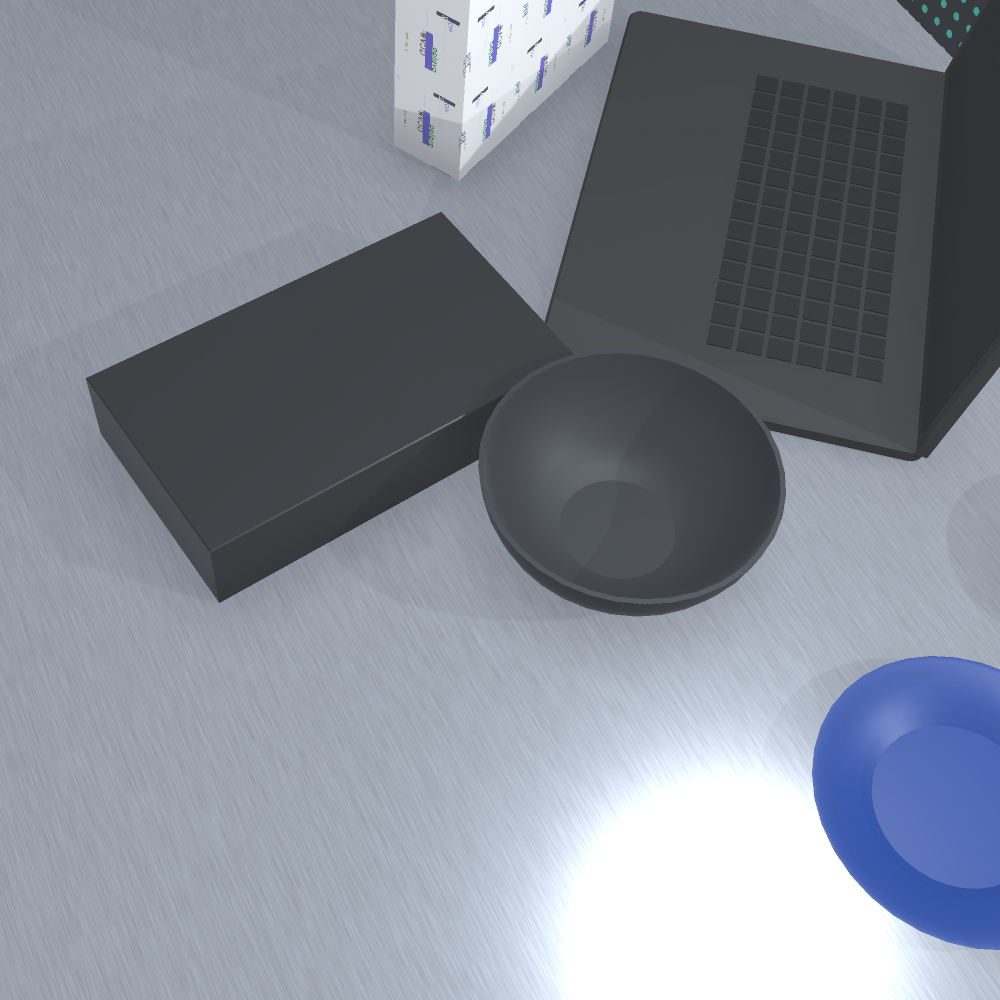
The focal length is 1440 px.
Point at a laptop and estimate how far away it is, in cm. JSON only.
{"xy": [797, 228], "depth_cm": 96.2}
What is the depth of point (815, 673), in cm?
79.1
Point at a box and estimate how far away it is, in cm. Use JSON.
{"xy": [320, 400], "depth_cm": 80.4}
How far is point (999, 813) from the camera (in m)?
0.75
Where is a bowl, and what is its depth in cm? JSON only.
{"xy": [630, 481], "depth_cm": 84.9}
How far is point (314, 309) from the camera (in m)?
0.84
